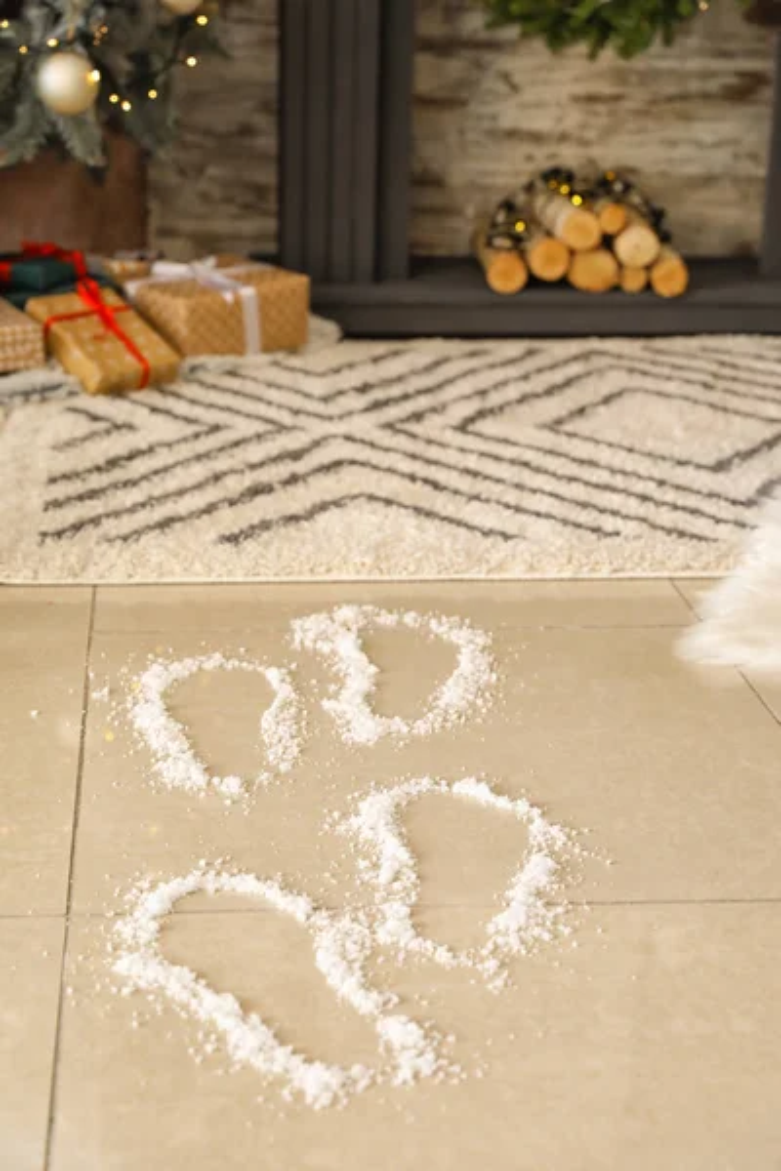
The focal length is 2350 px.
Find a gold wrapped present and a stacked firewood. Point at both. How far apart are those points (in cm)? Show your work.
Gold wrapped present: at (225, 307), depth ~ 401.1 cm
Stacked firewood: at (580, 237), depth ~ 431.4 cm
Difference across the image ~ 65.3 cm
Depth difference = 431.4 - 401.1 = 30.3 cm
Distance = sqrt(difference across the image**2 + depth difference**2) = sqrt(65.3**2 + 30.3**2) = 72.0 cm
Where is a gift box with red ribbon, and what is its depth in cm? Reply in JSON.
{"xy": [104, 340], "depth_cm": 389.1}
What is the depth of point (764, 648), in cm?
299.1
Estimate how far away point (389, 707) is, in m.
2.85
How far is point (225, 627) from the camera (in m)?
3.03
